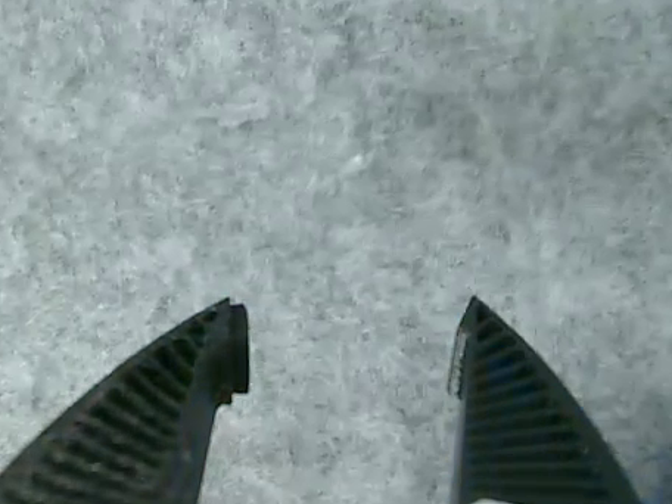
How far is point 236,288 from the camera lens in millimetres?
187

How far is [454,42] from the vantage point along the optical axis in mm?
171

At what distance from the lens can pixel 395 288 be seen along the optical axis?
0.613 feet

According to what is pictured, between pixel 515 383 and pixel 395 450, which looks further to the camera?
pixel 395 450

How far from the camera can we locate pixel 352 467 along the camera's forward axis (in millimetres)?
200

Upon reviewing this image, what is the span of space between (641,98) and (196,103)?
0.373 ft

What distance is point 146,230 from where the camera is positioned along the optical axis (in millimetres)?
183

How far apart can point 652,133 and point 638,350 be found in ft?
0.192

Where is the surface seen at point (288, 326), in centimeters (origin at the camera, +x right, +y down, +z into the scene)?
(-1.4, 2.1, 18.9)

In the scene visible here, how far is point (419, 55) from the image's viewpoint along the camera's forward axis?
17.2 centimetres

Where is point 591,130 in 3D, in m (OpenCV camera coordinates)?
(0.065, -0.031, 0.176)

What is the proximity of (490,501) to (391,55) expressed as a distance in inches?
4.71

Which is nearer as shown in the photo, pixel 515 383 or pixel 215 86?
pixel 515 383

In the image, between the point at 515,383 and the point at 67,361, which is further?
the point at 67,361

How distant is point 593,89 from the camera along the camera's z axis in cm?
17.3

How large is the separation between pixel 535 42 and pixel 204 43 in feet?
0.276

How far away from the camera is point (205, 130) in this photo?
0.176 m

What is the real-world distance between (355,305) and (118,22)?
0.099 metres

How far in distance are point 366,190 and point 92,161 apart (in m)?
0.075

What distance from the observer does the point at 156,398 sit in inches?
3.97

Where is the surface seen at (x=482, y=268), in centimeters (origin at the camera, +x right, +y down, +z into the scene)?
(4.0, 0.5, 18.5)
